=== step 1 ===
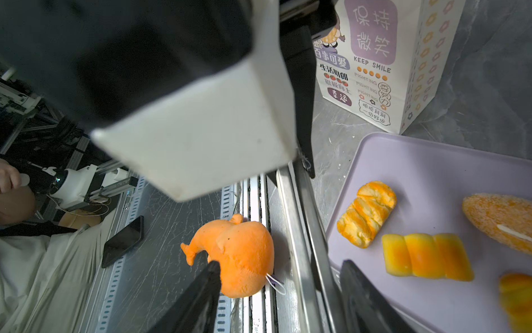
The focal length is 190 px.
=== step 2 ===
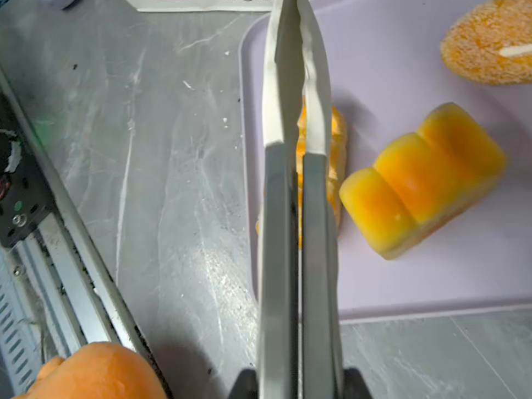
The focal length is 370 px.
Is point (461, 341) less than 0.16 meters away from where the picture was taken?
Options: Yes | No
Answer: No
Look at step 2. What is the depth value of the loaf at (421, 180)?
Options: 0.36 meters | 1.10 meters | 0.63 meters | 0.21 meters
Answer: 0.21 meters
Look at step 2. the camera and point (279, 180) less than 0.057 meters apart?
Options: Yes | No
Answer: No
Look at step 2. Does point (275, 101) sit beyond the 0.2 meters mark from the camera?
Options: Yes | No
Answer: No
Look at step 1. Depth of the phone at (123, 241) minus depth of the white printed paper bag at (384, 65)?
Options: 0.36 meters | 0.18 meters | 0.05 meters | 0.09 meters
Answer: 0.36 meters
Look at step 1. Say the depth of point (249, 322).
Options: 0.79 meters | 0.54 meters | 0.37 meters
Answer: 0.37 meters
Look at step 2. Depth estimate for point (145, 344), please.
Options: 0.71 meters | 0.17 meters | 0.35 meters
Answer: 0.35 meters
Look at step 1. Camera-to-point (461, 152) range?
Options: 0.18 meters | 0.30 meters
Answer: 0.30 meters
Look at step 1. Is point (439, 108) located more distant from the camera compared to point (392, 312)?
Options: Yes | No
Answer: Yes
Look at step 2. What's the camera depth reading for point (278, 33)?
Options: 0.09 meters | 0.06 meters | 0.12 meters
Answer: 0.12 meters
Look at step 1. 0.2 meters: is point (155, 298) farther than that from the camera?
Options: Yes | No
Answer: Yes
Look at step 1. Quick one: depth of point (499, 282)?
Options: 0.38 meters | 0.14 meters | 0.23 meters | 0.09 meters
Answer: 0.23 meters
